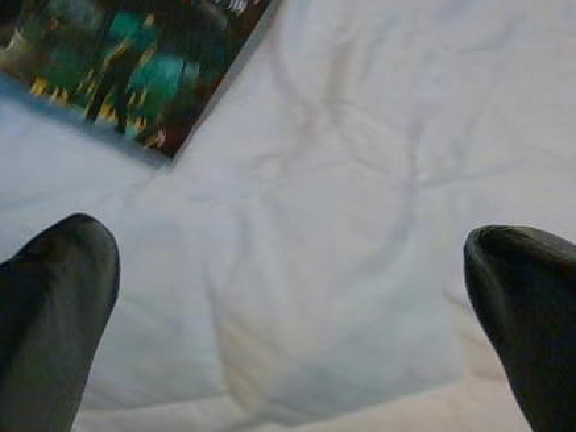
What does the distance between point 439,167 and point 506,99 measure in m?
0.07

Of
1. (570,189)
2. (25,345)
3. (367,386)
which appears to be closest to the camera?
(25,345)

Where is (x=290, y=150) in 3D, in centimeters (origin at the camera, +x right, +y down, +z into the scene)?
(0.1, -3.3, 27.0)

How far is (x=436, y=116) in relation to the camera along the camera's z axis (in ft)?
0.98

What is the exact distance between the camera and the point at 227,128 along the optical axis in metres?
0.27

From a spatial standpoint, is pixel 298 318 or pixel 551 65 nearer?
pixel 298 318

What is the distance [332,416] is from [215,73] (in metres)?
0.18

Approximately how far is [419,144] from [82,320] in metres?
0.23

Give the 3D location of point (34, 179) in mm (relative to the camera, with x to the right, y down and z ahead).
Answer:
(-120, -17, 244)

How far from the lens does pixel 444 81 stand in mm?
315

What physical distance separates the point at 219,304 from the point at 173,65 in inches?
5.09

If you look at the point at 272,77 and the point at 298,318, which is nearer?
the point at 298,318

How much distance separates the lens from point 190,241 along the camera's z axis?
0.796ft

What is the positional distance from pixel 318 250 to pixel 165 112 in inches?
4.14

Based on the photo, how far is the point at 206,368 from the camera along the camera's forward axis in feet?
0.78

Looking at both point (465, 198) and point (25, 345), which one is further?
point (465, 198)

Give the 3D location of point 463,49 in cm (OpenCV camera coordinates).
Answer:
(10.8, -10.3, 33.4)

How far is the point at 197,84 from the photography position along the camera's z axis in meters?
0.28

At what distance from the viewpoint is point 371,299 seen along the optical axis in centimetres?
24.3

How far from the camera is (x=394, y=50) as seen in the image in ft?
1.06

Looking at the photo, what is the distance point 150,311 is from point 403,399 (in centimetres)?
11.5

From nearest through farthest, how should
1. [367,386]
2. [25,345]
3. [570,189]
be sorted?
[25,345] < [367,386] < [570,189]

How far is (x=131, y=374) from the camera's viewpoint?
241mm
